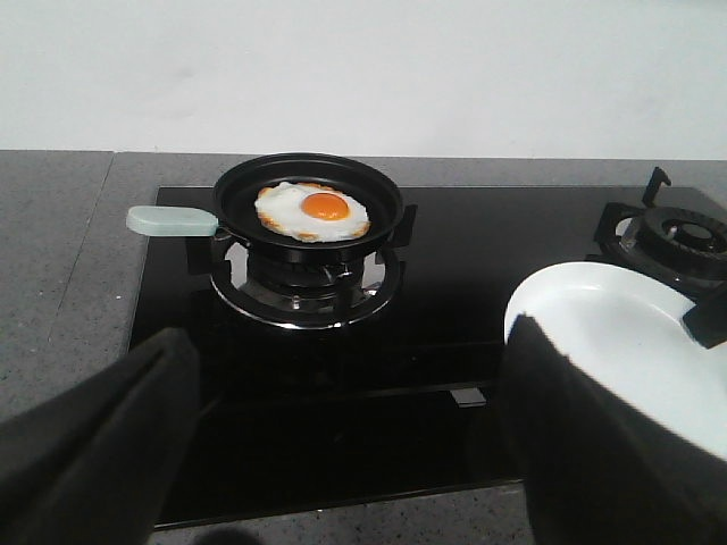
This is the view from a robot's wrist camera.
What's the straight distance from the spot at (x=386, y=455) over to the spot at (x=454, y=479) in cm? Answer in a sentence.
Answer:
It's about 4.6 centimeters.
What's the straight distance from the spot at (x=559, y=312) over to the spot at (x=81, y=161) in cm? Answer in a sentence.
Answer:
It's about 56.2 centimeters.
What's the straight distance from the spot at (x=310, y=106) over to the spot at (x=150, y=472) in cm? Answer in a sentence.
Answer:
It's about 66.1 centimeters.
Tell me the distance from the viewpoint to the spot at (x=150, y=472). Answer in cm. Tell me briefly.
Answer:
Somewhere near 9.2 centimeters.
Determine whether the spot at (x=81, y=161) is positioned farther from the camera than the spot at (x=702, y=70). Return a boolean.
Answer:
False
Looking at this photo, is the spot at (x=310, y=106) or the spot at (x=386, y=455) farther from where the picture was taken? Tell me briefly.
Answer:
Probably the spot at (x=310, y=106).
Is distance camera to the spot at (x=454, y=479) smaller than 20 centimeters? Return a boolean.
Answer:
False
